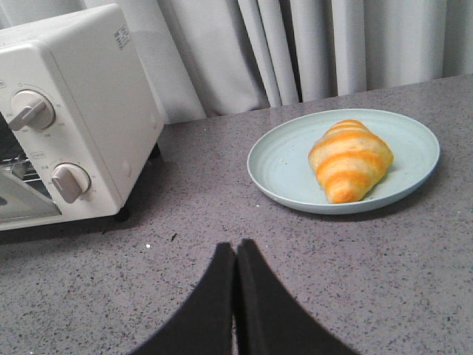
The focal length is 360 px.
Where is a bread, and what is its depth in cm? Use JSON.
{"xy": [350, 158], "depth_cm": 35.5}
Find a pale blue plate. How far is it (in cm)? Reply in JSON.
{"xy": [279, 170], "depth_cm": 43.8}
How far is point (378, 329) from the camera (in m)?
0.250
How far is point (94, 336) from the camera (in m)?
0.297
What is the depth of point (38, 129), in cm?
33.5
